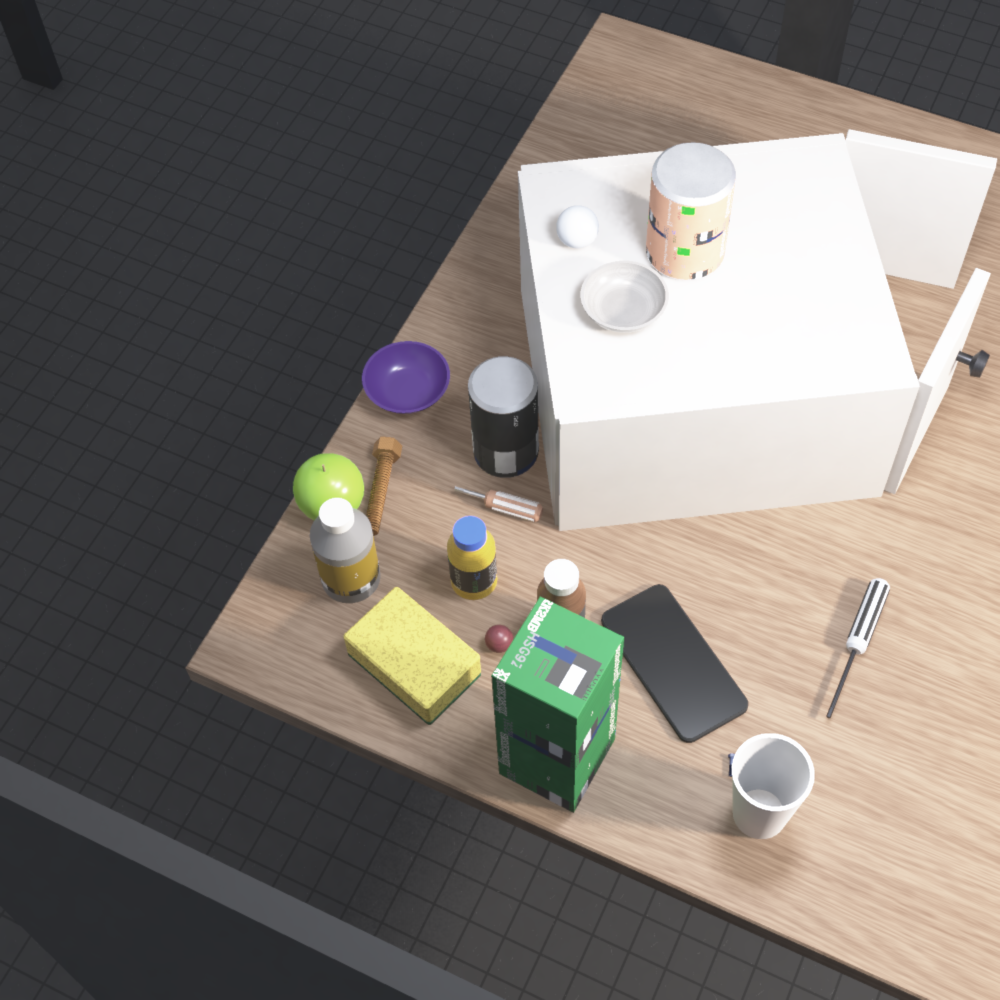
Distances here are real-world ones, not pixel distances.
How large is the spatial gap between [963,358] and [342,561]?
2.050ft

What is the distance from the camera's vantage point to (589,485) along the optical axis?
1.46 metres

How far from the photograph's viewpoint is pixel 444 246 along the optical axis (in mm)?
2915

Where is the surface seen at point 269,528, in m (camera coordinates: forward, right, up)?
(2.610, -0.384, -0.047)

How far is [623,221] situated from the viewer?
4.889 feet

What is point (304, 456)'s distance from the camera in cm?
268.2

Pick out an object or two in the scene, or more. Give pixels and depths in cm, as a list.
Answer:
- box [557, 703]: 120.9 cm
- screwdriver [863, 628]: 144.6 cm

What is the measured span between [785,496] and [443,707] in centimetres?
39.3

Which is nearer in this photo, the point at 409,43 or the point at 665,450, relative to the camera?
the point at 665,450

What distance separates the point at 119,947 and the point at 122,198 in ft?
6.81

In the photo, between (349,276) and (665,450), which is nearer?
(665,450)

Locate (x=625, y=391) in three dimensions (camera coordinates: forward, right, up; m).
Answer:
(1.388, 0.111, 0.096)

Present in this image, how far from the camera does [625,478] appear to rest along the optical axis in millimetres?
1461

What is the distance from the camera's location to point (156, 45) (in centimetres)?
321.5

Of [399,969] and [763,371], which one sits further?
[763,371]

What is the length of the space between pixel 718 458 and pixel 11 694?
1449 mm

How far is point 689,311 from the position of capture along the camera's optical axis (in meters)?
1.43

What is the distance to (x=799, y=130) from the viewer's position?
5.896ft
